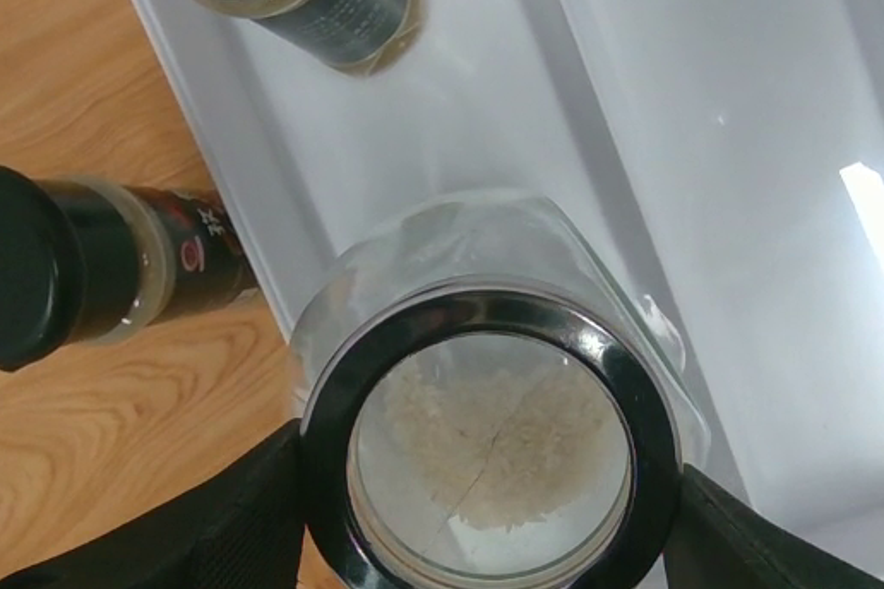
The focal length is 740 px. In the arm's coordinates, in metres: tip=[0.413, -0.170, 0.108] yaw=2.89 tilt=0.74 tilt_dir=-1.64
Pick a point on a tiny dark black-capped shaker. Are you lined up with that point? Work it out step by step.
Tiny dark black-capped shaker: at (45, 264)
Going straight down, the gripper lands at: (506, 465)
Error right in the image ≈ -0.089 m
Error up in the image ≈ 0.038 m
Image right, in the arm's axes = (cos(yaw), sin(yaw)) = (cos(2.89), sin(2.89)) = (-0.969, 0.249)
Image up, in the arm's axes = (-sin(yaw), cos(yaw)) = (-0.249, -0.969)
Move = error right × image right + error up × image up = -0.089 × (-0.969, 0.249) + 0.038 × (-0.249, -0.969) = (0.077, -0.059) m
New position = tip + move = (0.413, -0.170) + (0.077, -0.059) = (0.490, -0.229) m
Length of the move = √(0.077² + (-0.059)²) = 0.097 m
Lined up (within 0.02 m)? 0.097 ≥ 0.02, so no
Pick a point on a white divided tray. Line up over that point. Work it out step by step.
White divided tray: at (872, 153)
Going straight down, the gripper lands at: (506, 465)
Error right in the image ≈ 0.089 m
Error up in the image ≈ 0.073 m
Image right, in the arm's axes = (cos(yaw), sin(yaw)) = (cos(2.89), sin(2.89)) = (-0.969, 0.249)
Image up, in the arm's axes = (-sin(yaw), cos(yaw)) = (-0.249, -0.969)
Move = error right × image right + error up × image up = 0.089 × (-0.969, 0.249) + 0.073 × (-0.249, -0.969) = (-0.104, -0.049) m
New position = tip + move = (0.413, -0.170) + (-0.104, -0.049) = (0.309, -0.219) m
Length of the move = √((-0.104)² + (-0.049)²) = 0.115 m
Lined up to begin with (within 0.02 m)? 0.115 ≥ 0.02, so no
